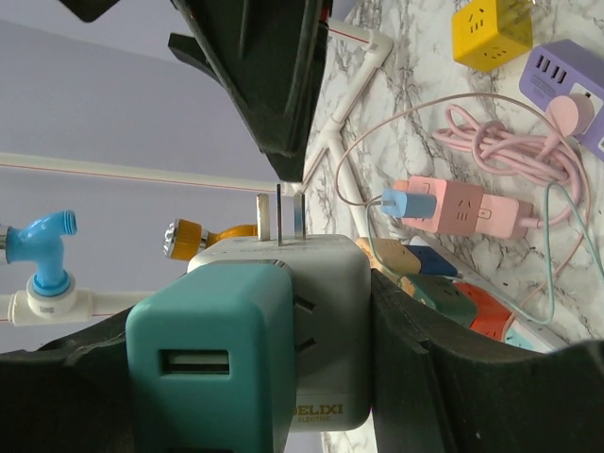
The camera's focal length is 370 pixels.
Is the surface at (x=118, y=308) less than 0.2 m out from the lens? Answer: Nope.
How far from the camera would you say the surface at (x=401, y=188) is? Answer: 0.473 m.
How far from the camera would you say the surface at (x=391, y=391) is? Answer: 0.095 m.
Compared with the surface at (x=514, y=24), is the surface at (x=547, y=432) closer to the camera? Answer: Yep.
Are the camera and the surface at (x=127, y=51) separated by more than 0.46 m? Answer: Yep.
